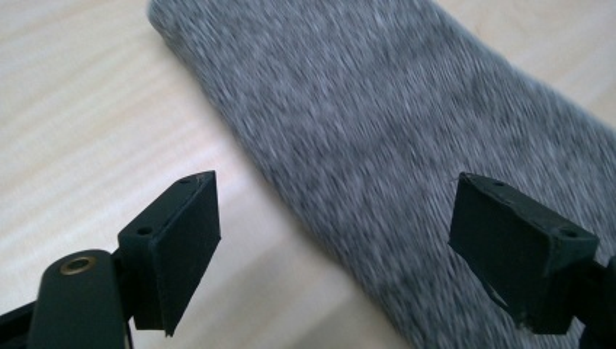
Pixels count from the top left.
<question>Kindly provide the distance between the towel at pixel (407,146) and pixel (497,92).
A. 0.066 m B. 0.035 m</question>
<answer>A. 0.066 m</answer>
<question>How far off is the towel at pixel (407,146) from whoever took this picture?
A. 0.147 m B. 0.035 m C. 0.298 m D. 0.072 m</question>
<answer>A. 0.147 m</answer>
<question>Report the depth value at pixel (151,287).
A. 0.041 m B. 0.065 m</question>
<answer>B. 0.065 m</answer>
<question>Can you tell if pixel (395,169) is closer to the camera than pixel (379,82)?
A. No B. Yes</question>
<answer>B. Yes</answer>
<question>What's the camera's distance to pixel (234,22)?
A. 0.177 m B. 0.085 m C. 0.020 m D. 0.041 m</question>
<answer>A. 0.177 m</answer>
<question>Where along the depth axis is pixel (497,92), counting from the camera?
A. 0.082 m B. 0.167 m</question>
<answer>B. 0.167 m</answer>
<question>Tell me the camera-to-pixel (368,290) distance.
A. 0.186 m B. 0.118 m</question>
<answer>B. 0.118 m</answer>
